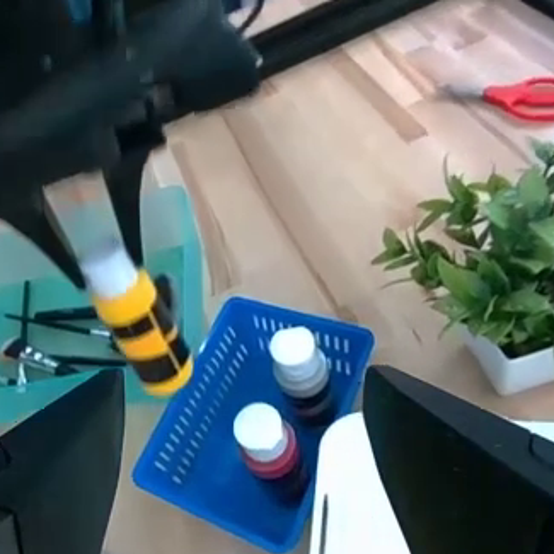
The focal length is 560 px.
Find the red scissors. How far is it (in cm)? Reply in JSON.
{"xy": [536, 101], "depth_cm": 51.1}
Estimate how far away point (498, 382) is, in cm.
35.9
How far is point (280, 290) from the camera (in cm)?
48.2
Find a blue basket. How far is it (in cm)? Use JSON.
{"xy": [191, 471], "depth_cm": 40.5}
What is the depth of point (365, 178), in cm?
52.9
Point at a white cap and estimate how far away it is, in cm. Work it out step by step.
Location: (259, 423)
Edges: (241, 411), (282, 452)
Span in the image = √((282 - 241)² + (452 - 411)²) = 58 px
True span ≈ 3.2 cm
Depth = focal length · true span / span in the image = 560 · 3.2 / 58 = 30.9 cm
